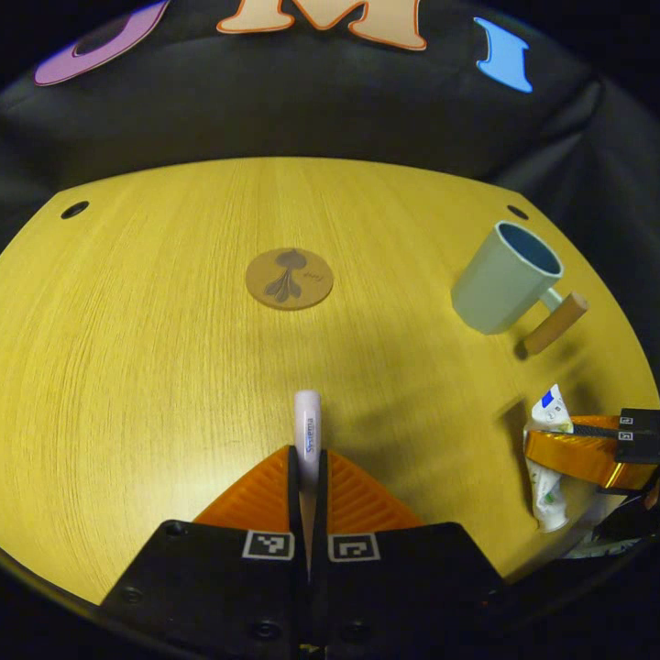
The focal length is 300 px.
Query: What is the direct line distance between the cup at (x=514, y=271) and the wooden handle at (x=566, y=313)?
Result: The Euclidean distance from the cup at (x=514, y=271) to the wooden handle at (x=566, y=313) measures 0.060 m.
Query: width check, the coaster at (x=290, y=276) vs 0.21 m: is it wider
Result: no
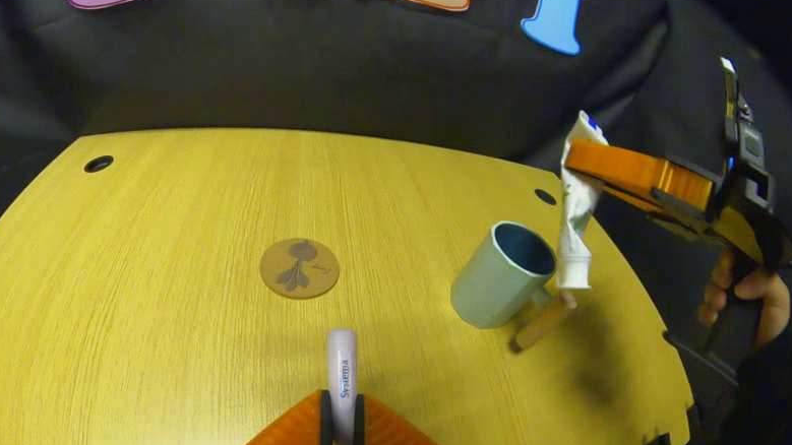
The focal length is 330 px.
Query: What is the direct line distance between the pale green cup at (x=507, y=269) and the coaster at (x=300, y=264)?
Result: The Euclidean distance from the pale green cup at (x=507, y=269) to the coaster at (x=300, y=264) measures 0.215 m.
